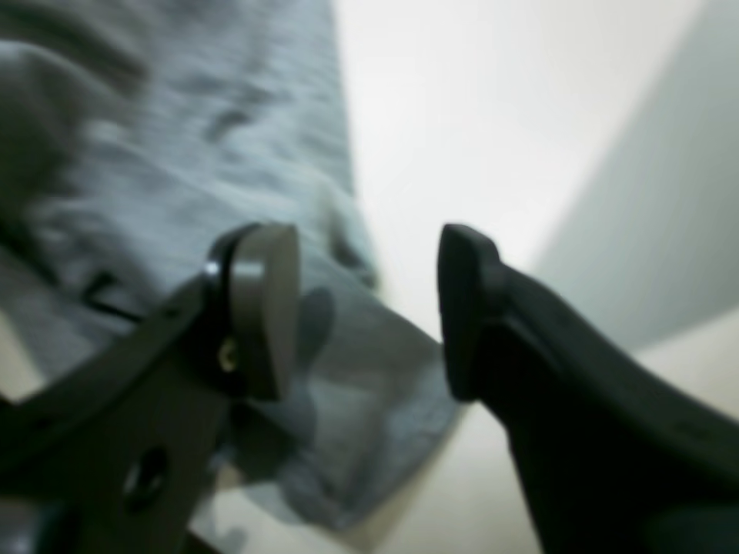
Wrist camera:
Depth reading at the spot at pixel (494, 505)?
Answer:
0.226 metres
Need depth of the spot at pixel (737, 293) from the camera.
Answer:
0.260 metres
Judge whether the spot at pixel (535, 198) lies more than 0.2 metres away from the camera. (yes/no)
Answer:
yes
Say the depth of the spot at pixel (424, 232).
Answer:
0.243 metres
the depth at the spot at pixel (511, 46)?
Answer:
0.268 metres
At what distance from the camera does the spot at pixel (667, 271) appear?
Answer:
0.257 metres
